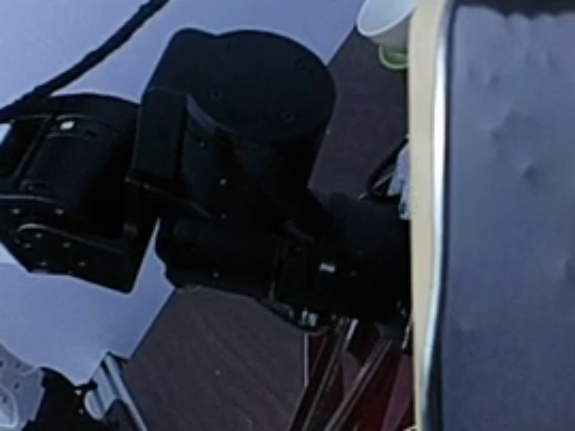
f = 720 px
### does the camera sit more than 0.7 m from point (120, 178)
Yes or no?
No

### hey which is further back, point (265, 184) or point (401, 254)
Between point (265, 184) and point (401, 254), the object deeper in the scene is point (401, 254).

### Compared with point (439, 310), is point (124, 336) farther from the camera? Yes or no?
Yes

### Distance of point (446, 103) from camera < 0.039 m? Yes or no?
No

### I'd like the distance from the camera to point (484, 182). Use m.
In camera coordinates, point (484, 182) has a depth of 0.091 m.

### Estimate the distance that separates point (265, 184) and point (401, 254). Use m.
distance from point (265, 184) to point (401, 254) is roughly 0.082 m

